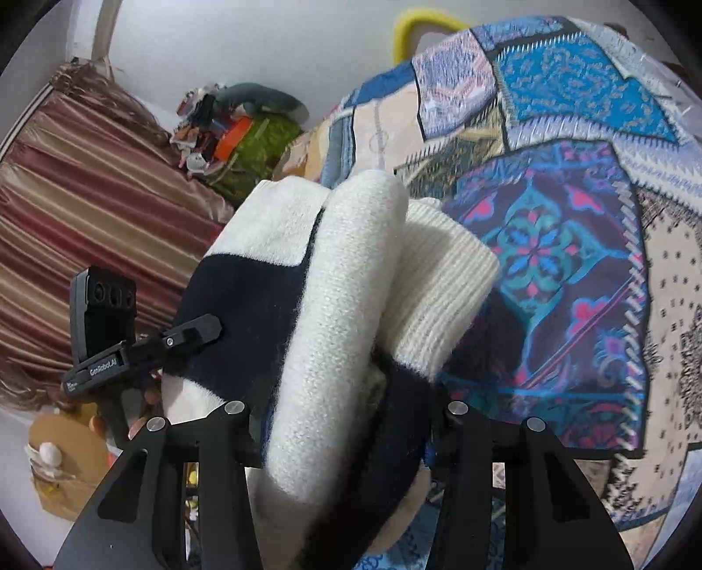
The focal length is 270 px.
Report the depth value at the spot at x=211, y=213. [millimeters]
That's 1643 mm.

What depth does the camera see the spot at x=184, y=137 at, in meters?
Looks like 1.385 m.

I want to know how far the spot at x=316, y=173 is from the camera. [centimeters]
That's 56.0 cm.

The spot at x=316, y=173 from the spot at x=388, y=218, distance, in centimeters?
Approximately 53.4 cm.

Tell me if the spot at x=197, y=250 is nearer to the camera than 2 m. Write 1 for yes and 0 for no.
1

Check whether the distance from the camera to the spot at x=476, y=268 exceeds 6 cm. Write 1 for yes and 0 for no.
1

